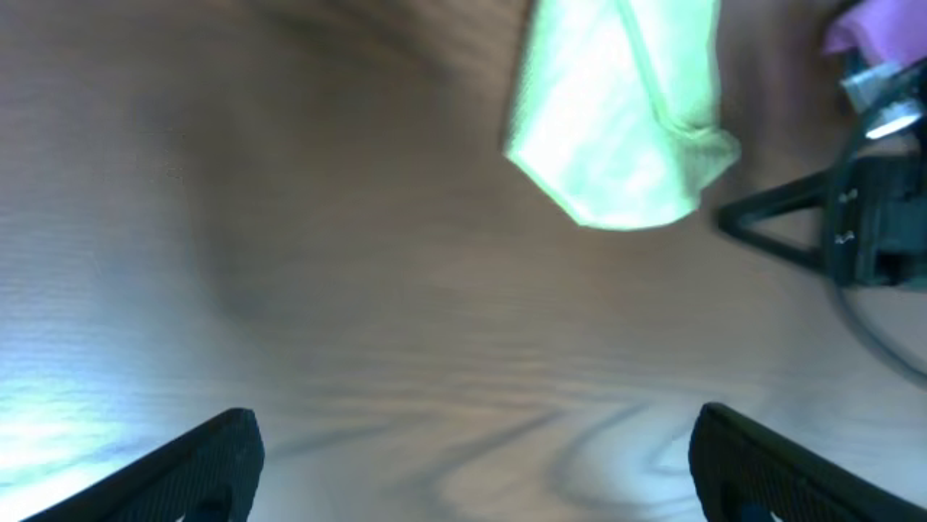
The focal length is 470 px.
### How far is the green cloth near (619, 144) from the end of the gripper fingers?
approx 257 millimeters

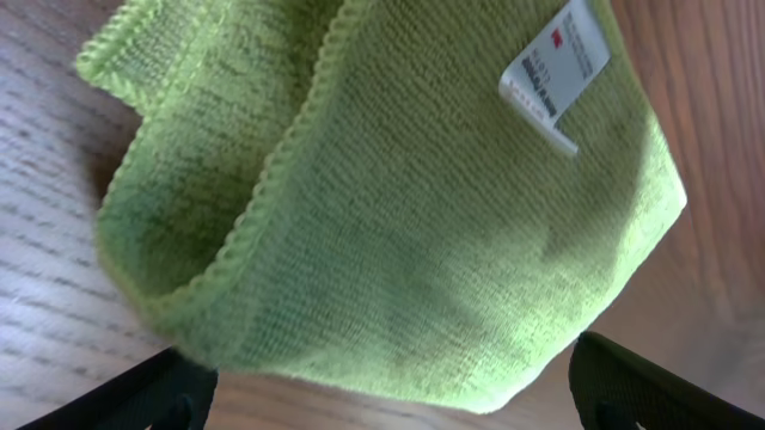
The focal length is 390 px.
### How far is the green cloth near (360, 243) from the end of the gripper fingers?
approx 31 millimeters

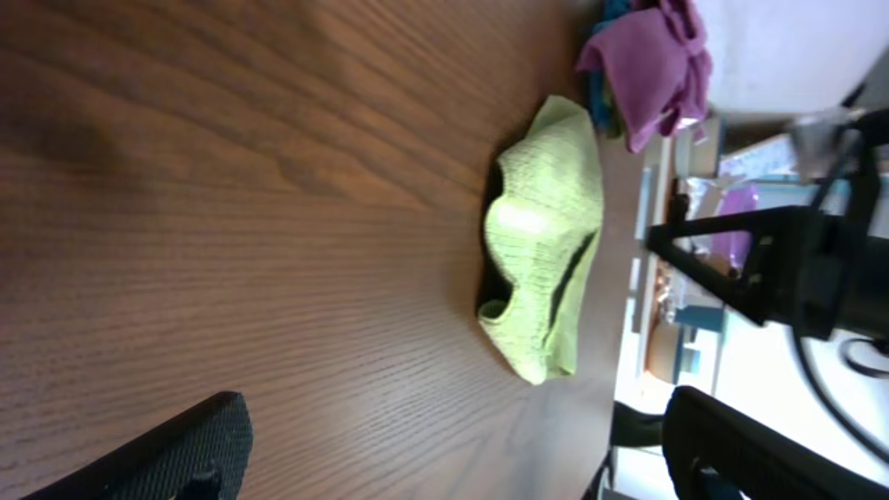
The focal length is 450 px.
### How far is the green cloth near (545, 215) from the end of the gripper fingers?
approx 299 millimeters

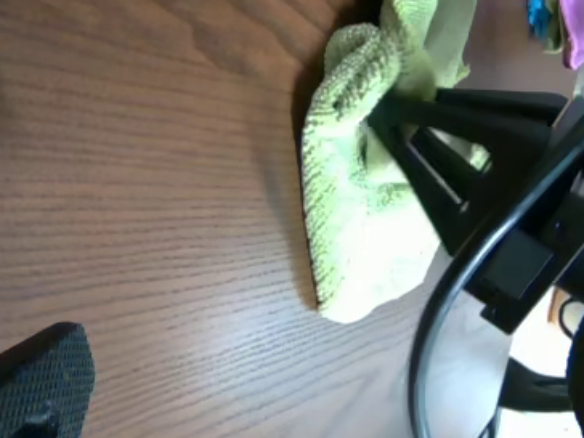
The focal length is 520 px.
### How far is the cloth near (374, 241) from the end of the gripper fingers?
approx 184 millimeters

